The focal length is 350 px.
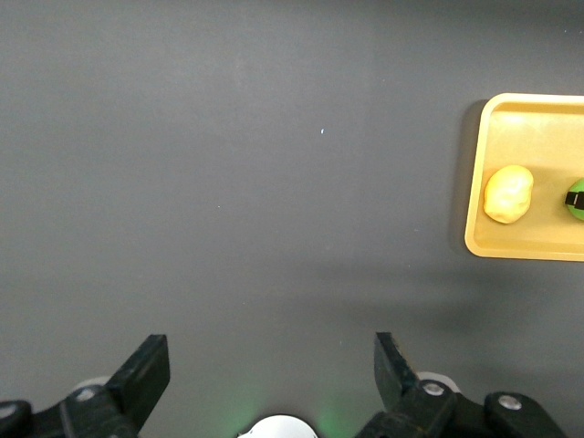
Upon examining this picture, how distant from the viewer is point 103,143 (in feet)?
1.973

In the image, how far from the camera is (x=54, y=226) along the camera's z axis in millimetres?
631

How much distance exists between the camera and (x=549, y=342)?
0.644 m

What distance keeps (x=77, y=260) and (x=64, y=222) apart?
7.3 cm

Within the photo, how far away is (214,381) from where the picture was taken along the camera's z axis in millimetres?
678

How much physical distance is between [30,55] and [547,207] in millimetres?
902

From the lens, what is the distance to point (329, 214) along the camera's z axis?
61.3cm

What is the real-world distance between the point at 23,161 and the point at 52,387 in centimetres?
43.8

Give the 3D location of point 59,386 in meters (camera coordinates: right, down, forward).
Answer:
(-0.463, 0.322, 0.690)

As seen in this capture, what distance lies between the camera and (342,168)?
23.53 inches

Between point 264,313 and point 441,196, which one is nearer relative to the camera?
point 441,196

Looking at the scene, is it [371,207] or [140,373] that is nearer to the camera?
[140,373]

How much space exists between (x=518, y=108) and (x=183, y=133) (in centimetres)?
54.6

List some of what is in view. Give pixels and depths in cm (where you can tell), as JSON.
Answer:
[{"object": "tray", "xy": [493, 246], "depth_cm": 59.8}, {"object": "apple", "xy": [576, 198]}, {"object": "potato", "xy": [508, 193], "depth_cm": 55.0}]

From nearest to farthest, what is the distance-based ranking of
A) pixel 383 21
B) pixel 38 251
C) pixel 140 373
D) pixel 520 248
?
pixel 140 373
pixel 383 21
pixel 520 248
pixel 38 251

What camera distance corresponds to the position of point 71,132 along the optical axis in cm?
60.0

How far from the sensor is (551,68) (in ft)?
1.837

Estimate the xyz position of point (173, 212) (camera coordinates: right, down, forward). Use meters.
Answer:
(-0.212, -0.019, 0.620)
